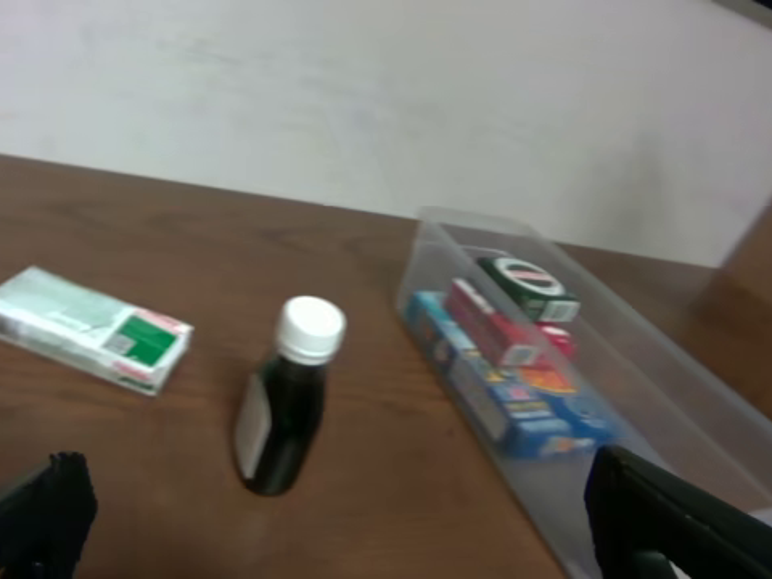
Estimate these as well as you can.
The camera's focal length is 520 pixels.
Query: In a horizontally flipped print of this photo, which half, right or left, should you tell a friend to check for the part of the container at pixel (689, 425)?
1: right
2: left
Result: 2
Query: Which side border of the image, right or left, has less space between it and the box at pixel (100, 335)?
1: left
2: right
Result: 1
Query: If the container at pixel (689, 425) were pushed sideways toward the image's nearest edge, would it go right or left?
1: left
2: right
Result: 2
